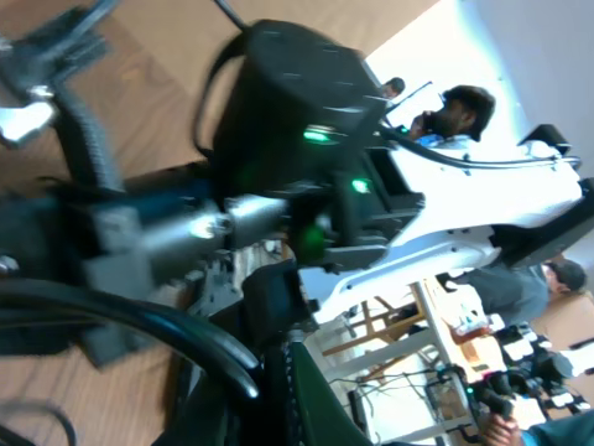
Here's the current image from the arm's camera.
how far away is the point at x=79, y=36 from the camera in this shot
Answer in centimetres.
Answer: Approximately 14.6 centimetres.
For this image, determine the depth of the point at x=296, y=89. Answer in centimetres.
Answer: Close to 14.8 centimetres.
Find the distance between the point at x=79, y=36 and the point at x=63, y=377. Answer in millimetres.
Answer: 302 millimetres or so.
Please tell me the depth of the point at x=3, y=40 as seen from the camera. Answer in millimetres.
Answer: The depth is 134 millimetres.
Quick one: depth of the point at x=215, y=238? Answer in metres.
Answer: Maybe 0.188 metres.
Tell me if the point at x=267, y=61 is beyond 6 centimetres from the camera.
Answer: Yes
